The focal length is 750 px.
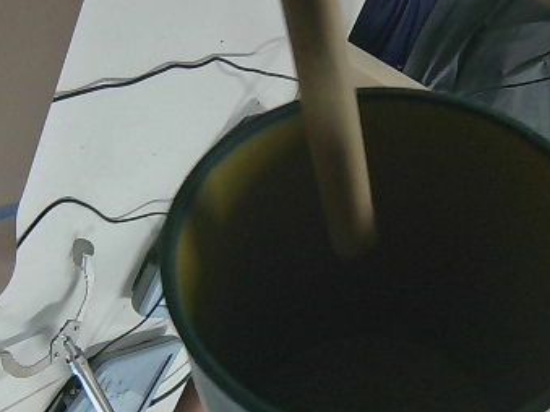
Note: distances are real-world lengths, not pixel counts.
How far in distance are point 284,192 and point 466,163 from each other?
38 millimetres

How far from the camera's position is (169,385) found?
4.311ft

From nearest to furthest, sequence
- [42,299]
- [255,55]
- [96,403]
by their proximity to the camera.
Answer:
[42,299]
[255,55]
[96,403]

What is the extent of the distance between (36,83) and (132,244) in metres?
0.469

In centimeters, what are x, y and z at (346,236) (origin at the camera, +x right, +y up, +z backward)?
(1.4, -0.6, -15.2)

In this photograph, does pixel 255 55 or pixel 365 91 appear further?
pixel 255 55

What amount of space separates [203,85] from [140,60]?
0.127m

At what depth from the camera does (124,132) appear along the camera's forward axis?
75.4 centimetres

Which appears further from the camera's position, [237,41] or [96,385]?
[96,385]

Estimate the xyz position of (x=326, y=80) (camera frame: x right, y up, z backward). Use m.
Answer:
(0.008, 0.020, -0.123)

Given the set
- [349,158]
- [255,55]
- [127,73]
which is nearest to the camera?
[349,158]

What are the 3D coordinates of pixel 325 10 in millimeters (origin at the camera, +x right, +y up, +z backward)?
(8, 30, -115)

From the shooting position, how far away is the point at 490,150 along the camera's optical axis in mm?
147

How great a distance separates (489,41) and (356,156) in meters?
1.243

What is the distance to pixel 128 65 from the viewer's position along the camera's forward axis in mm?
698

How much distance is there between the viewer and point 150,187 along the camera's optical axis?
33.77 inches

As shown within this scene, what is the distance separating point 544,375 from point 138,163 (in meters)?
0.692

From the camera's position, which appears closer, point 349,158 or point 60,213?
point 349,158

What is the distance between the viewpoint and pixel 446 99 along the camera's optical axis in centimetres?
14.7

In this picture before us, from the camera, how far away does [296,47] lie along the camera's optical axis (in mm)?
121

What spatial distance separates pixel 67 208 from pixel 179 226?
64.1 centimetres

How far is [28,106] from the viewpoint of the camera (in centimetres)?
45.3

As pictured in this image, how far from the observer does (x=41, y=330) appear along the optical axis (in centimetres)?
83.9
